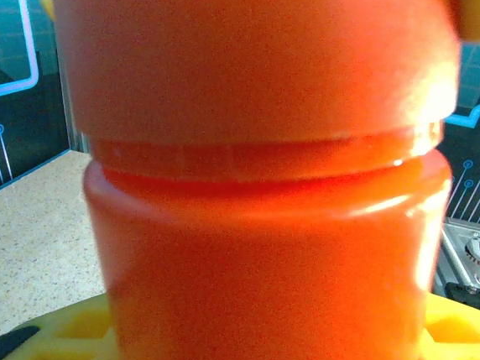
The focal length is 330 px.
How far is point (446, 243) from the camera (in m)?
0.602
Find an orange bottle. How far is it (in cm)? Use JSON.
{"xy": [260, 113], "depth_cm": 4.3}
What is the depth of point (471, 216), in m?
0.675
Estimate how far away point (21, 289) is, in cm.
38.3
